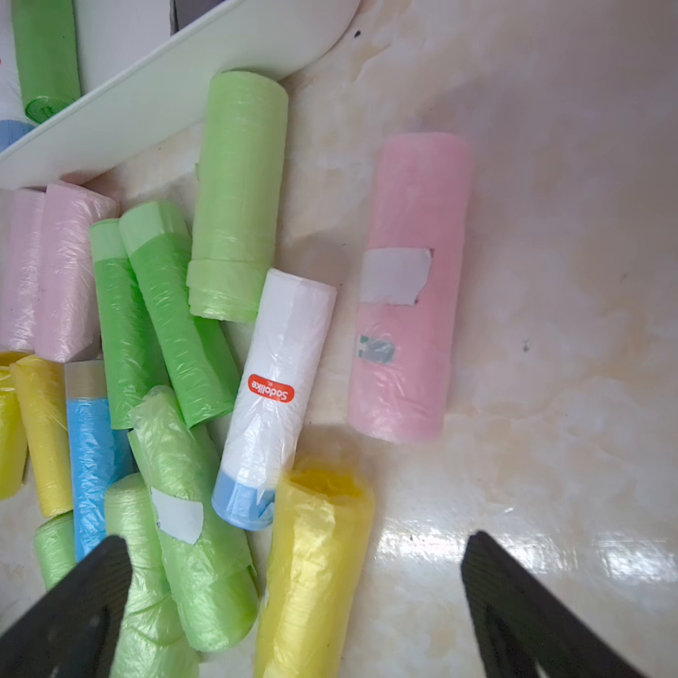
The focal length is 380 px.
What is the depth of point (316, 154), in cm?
24.6
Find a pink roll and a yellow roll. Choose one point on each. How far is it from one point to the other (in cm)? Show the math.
Pink roll: pixel (401, 373), depth ~ 17.5 cm
Yellow roll: pixel (325, 502), depth ~ 20.0 cm
Difference in the image plane ~ 7.3 cm
Depth difference = 20.0 - 17.5 = 2.5 cm
Straight-line distance = sqrt(difference in the image plane**2 + depth difference**2) = sqrt(7.3**2 + 2.5**2) = 7.7 cm
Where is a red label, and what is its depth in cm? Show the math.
Location: (261, 387)
Edges: (247, 381), (294, 397)
Apparent size = sqrt((294 - 247)**2 + (397 - 381)**2) = 50 px
Physical size ~ 2.8 cm
Distance = focal length * physical size / apparent size = 380 * 2.8 / 50 = 21.3 cm
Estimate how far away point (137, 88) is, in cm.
23.0
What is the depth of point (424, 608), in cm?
22.1
